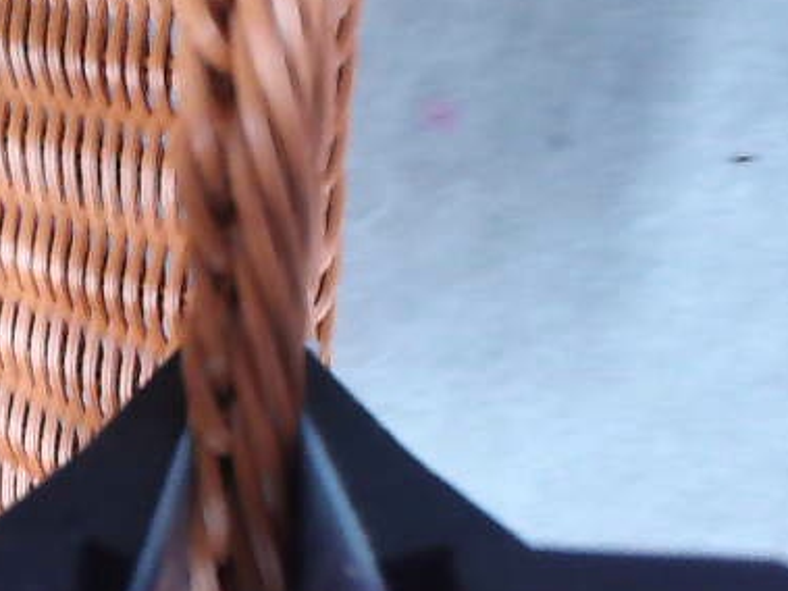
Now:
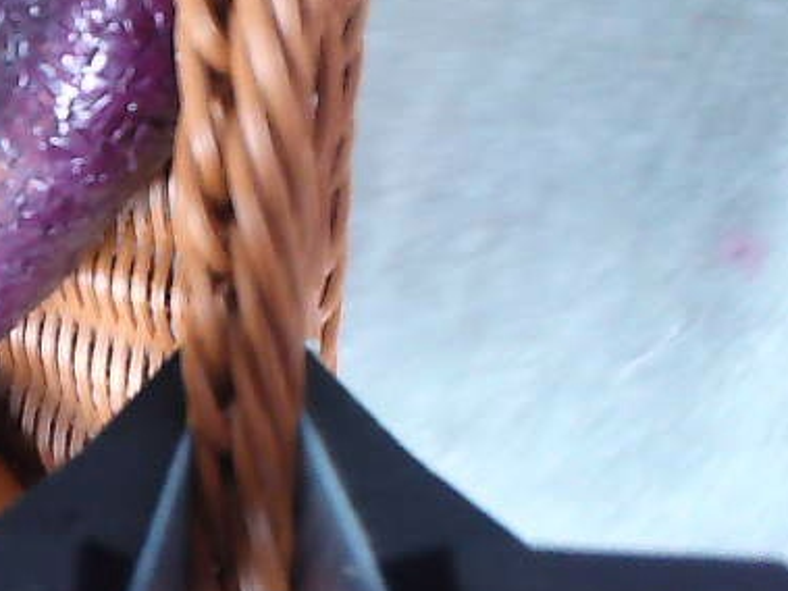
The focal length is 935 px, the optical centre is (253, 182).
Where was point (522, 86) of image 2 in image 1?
out of view
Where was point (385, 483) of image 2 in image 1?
on the gripper
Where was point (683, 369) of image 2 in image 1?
[406, 224]
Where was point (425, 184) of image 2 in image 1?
hidden
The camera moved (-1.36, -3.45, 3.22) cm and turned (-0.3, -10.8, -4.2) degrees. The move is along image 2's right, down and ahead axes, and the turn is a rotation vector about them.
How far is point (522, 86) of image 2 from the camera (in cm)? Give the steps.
Match in image 1: out of view, so can't triangulate
Depth ≈ 27.4 cm
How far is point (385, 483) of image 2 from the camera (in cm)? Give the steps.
Match in image 1: it moves with the camera, so can't triangulate
Depth ≈ 9.1 cm
